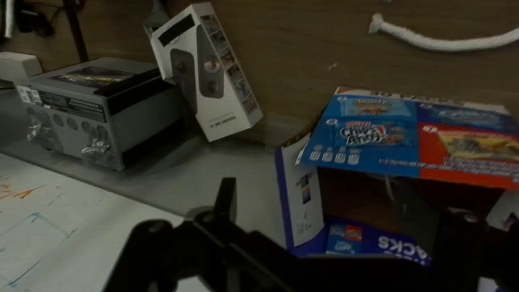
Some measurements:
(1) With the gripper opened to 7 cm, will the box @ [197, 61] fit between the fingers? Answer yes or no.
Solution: no
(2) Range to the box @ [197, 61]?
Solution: It's roughly 54.0 cm from the lens.
